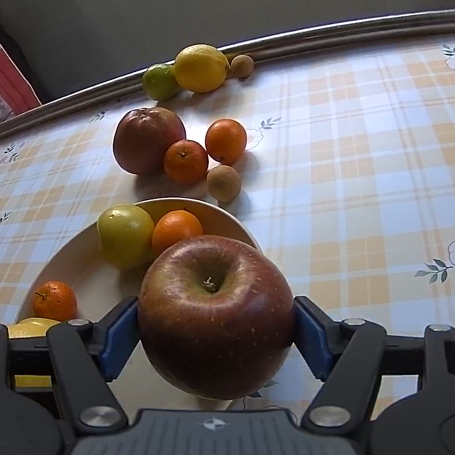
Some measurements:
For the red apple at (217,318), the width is 5.0cm.
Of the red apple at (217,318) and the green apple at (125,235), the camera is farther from the green apple.
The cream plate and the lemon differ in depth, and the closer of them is the cream plate.
